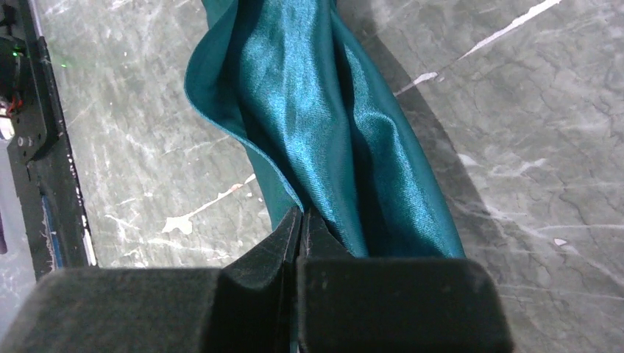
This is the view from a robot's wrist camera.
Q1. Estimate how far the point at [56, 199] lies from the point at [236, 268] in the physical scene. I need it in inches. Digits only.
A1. 13.6

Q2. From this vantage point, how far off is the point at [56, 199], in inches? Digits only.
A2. 12.6

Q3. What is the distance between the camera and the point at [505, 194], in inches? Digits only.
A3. 5.1

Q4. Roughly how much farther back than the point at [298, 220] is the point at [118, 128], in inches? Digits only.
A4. 5.6

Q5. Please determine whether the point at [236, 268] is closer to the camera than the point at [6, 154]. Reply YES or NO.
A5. YES.

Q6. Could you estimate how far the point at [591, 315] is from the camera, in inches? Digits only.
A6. 4.6

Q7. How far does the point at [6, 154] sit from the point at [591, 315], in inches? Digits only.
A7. 21.6

